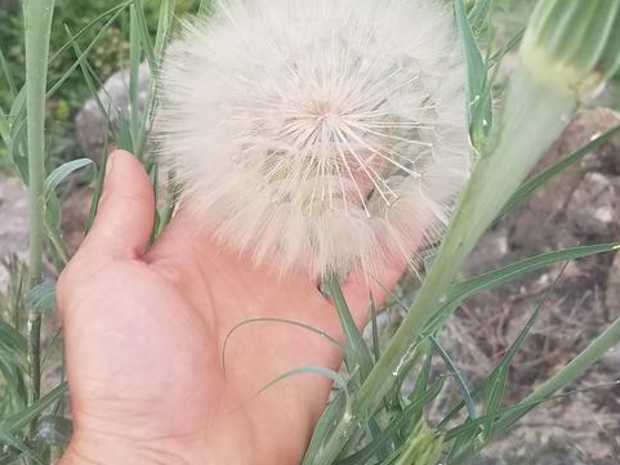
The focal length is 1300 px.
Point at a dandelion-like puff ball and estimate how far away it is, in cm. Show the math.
Location: (316, 117)
Edge pixels: (161, 166), (463, 71)
Size in the image = √((463 − 161)² + (166 − 71)²) = 317 px
Physical size ≈ 10.5 cm
Depth = focal length × physical size / size in the image = 1300 × 10.5 / 317 = 43.1 cm
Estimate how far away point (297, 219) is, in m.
0.413
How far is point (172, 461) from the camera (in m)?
0.432
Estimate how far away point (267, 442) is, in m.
0.460
